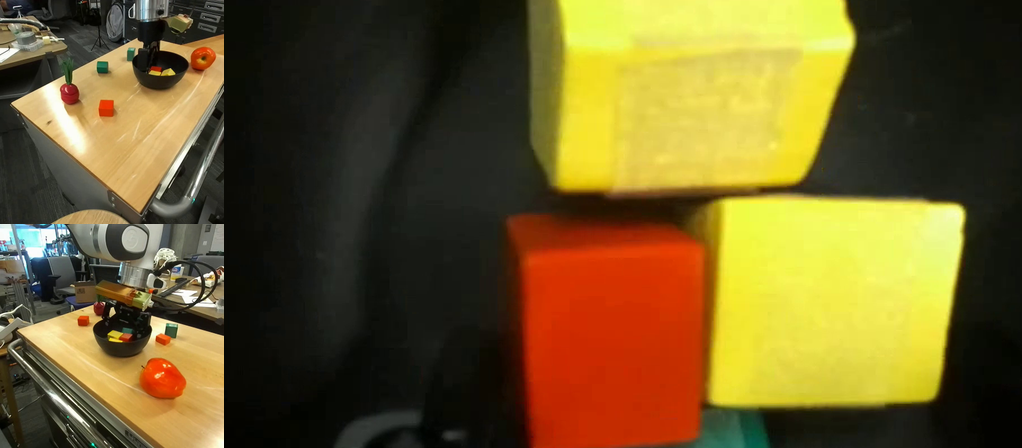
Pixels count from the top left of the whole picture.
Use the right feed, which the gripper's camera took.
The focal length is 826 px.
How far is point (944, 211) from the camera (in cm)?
12.9
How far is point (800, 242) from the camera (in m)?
0.129
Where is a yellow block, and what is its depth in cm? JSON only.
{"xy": [833, 303], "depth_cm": 13.2}
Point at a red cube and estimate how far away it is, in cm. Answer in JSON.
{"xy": [614, 338], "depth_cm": 12.9}
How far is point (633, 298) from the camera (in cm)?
12.7
